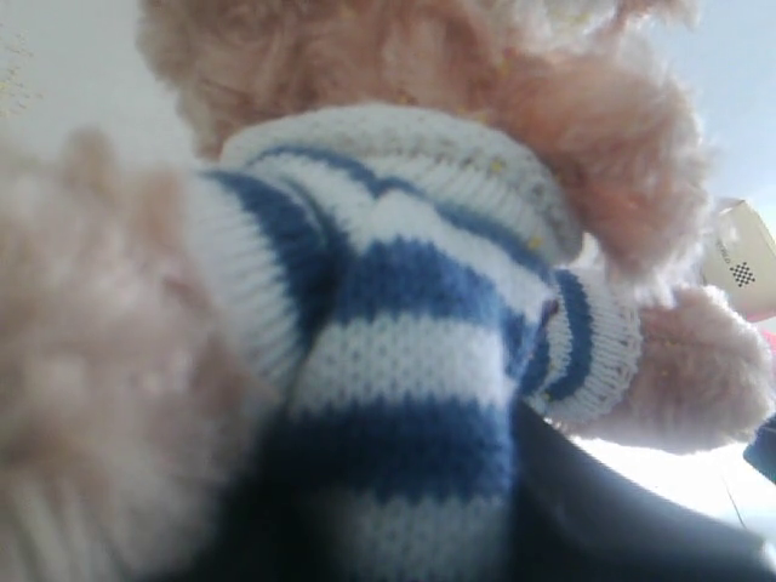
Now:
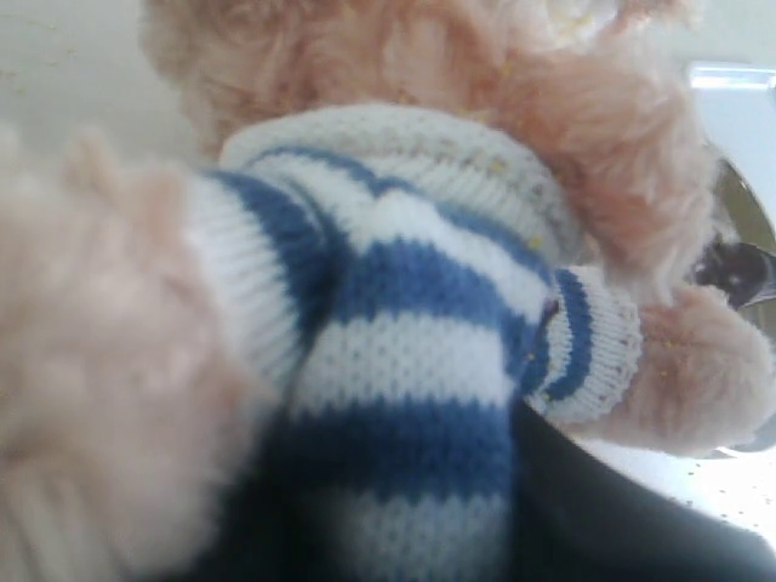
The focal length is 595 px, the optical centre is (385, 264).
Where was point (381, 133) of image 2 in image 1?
moved
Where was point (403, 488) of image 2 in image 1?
moved
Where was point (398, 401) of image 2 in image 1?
moved
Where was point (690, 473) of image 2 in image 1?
hidden
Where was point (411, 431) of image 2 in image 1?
moved
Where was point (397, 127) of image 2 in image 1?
moved
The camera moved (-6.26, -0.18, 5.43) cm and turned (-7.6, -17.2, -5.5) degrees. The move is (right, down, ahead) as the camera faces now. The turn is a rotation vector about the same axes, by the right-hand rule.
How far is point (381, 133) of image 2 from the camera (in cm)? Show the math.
Match in image 1: it moved, so can't triangulate
Depth ≈ 9.5 cm
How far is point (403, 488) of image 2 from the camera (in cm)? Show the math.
Match in image 1: it moved, so can't triangulate
Depth ≈ 6.9 cm
